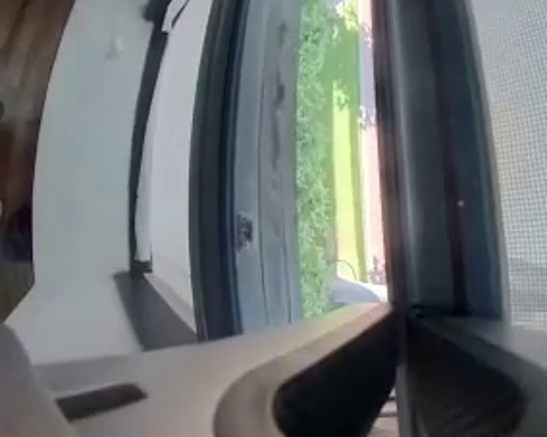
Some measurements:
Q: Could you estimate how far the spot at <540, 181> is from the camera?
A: 23.0 centimetres.
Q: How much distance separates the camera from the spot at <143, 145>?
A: 103.2 centimetres.
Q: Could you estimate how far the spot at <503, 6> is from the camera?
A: 23.2 centimetres.
